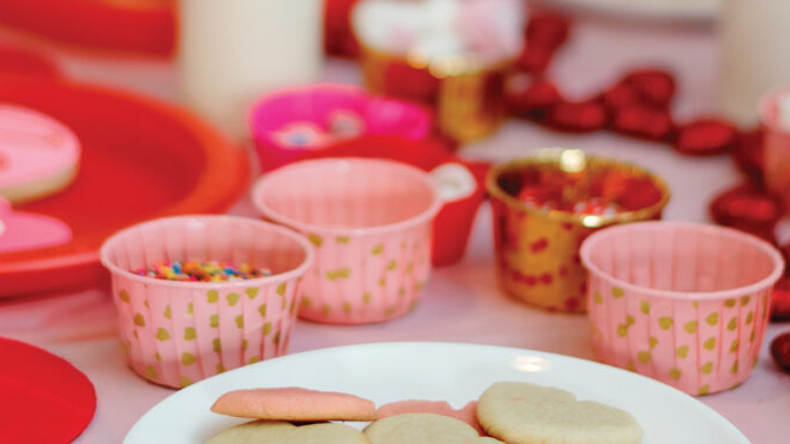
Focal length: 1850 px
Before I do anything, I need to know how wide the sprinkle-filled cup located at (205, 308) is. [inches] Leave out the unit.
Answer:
2.9
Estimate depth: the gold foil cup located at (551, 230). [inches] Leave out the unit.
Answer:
29.9
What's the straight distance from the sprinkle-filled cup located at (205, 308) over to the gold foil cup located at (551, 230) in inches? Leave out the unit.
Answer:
6.3
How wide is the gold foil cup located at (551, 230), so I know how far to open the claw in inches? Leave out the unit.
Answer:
2.8
